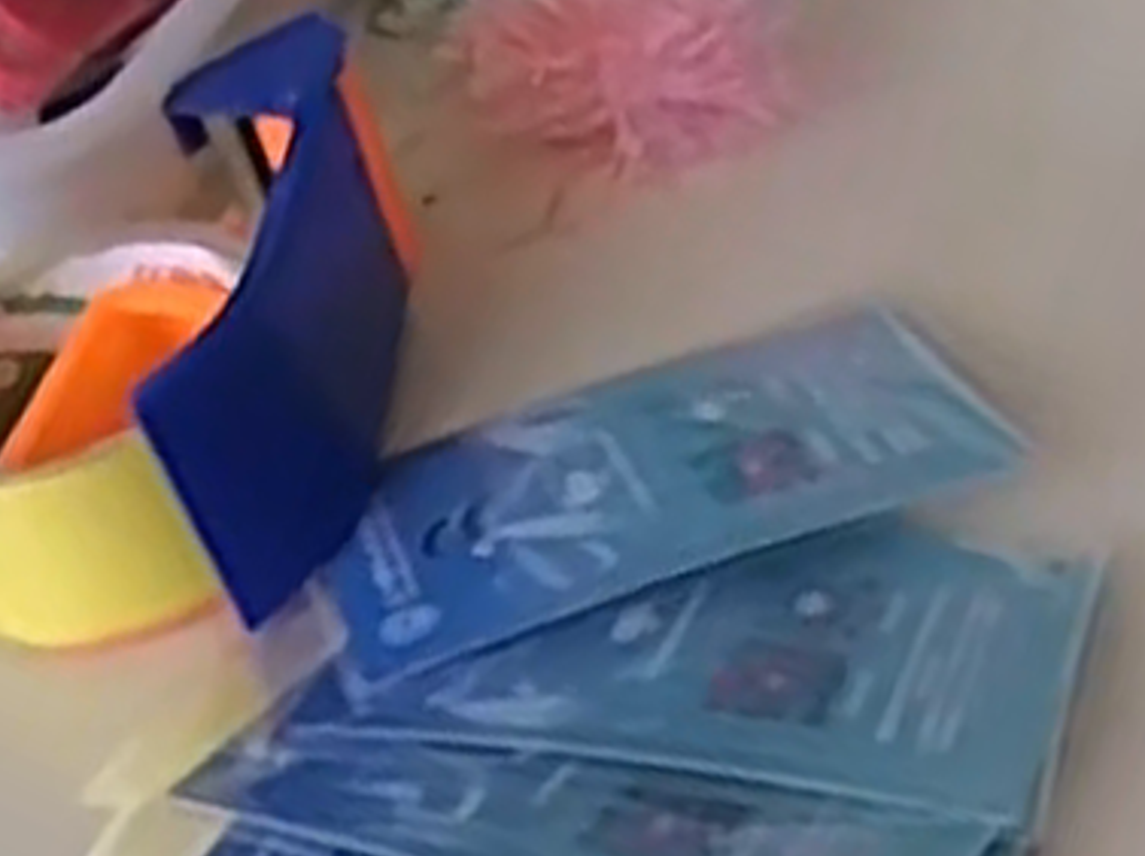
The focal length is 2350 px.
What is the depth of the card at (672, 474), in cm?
48.0
